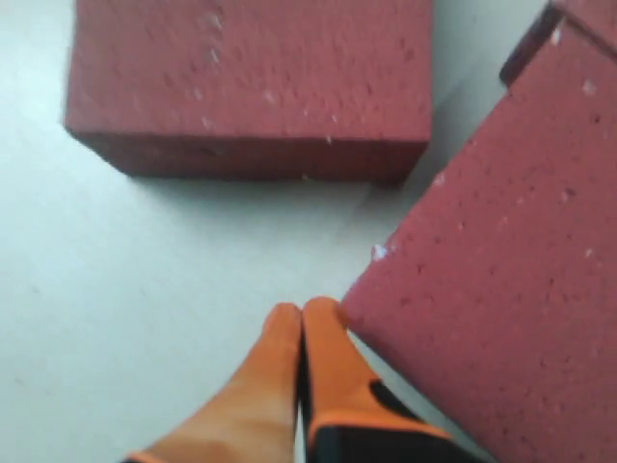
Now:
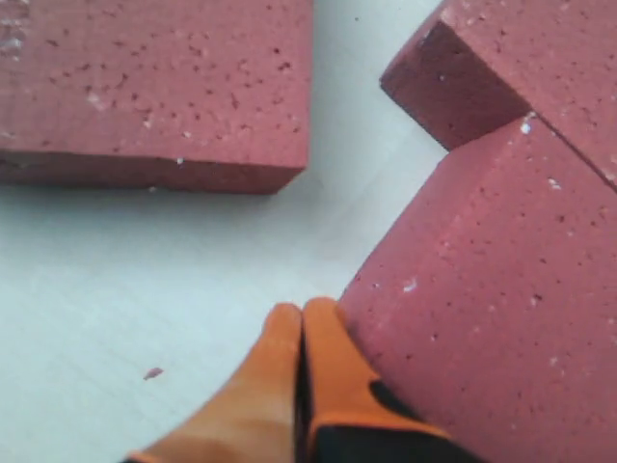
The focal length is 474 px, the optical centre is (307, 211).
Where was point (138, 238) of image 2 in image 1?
[305, 217]
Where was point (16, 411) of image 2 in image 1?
[221, 346]
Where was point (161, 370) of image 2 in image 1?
hidden
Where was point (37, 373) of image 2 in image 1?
[235, 318]
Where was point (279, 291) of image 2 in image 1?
hidden
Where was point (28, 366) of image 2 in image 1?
[229, 312]
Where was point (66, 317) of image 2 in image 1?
[254, 276]
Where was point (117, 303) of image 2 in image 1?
[291, 267]
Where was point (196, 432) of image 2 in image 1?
on the gripper
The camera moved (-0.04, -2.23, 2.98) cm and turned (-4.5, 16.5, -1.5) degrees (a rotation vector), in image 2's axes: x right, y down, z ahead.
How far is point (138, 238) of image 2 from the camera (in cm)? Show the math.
Same point in image 1: (305, 217)
Lens distortion: small
Without the rotation = (305, 217) rotated by (4.5, -16.5, 1.5) degrees = (165, 177)
Shift in y = 177 − 238 = -61 px
Pixels from centre = 177 − 211 = -34 px
Depth = (focal length × move down − pixels from centre × move ahead) / shift = (474 × (-2.23) − (-34) × 2.98) / (-61) = (-1057.02 − (-101.32)) / (-61) = -955.7 / (-61) = 15.7 cm
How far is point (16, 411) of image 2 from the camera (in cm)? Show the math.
Same point in image 1: (221, 346)
Lens distortion: small
Without the rotation = (221, 346) rotated by (4.5, -16.5, 1.5) degrees = (68, 314)
Shift in y = 314 − 411 = -97 px
Pixels from centre = 314 − 211 = 103 px
Depth = (focal length × move down − pixels from centre × move ahead) / shift = (474 × (-2.23) − 103 × 2.98) / (-97) = (-1057.02 − 306.94) / (-97) = -1363.96 / (-97) = 14.1 cm
